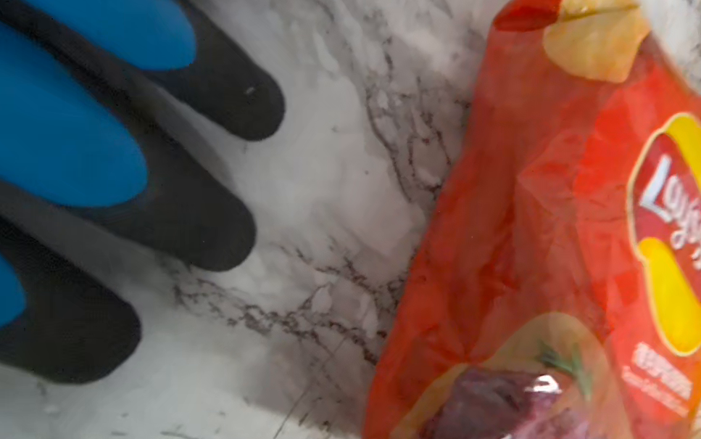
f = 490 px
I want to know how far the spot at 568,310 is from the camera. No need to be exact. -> 12 cm
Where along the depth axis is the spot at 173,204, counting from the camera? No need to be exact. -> 12 cm
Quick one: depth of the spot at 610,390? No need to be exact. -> 12 cm
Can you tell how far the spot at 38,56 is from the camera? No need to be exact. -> 11 cm
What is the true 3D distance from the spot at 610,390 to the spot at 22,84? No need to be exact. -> 14 cm
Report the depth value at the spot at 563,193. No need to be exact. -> 13 cm
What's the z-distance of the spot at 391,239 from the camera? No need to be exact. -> 17 cm
